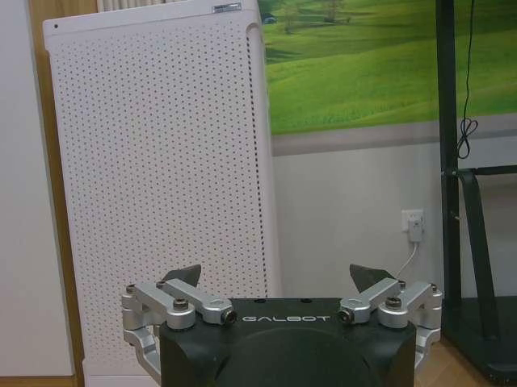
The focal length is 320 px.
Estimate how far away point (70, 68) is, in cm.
81.9
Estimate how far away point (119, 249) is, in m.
0.85
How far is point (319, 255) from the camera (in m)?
1.32
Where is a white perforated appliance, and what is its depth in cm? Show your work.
Pixel: (162, 185)
Endpoints: (67, 203), (271, 177)
Span in the image = sqrt((271 - 67)**2 + (203 - 177)**2) = 206 px
Real span ~ 55.9 cm
Depth = focal length * real span / span in the image = 320 * 55.9 / 206 = 86.8 cm
